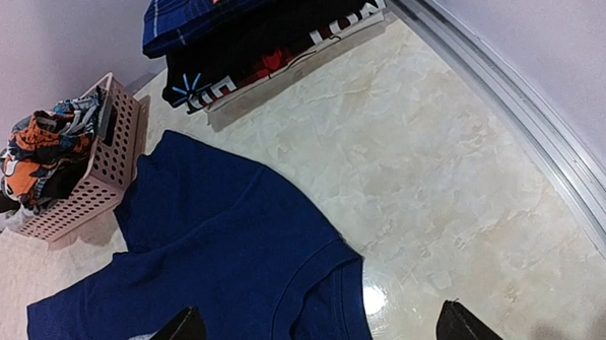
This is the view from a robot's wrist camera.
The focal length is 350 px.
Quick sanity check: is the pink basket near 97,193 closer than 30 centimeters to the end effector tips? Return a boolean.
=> False
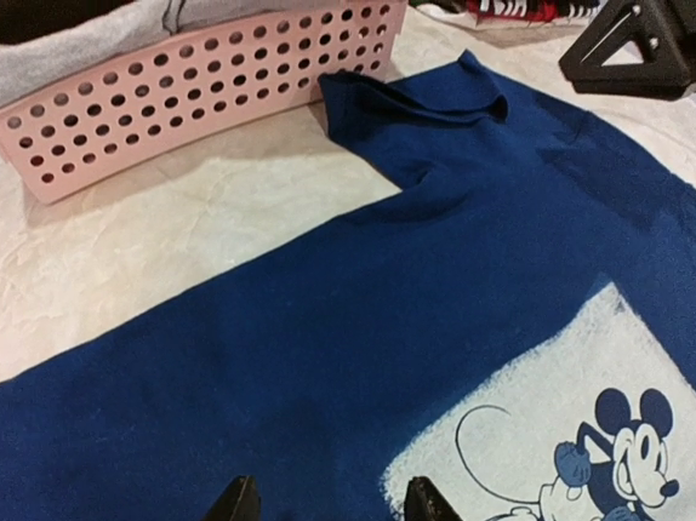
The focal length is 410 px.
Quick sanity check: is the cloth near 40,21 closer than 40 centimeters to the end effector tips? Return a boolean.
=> True
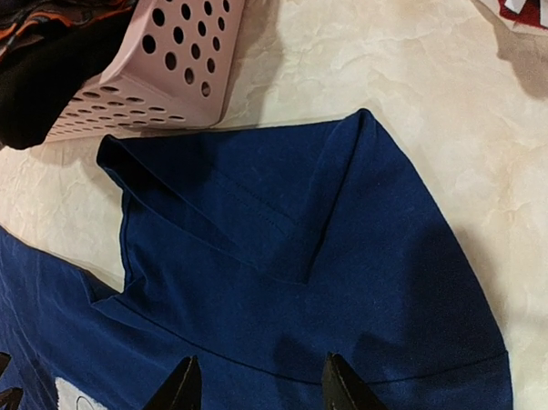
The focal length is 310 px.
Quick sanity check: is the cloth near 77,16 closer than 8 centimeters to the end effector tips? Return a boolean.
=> False
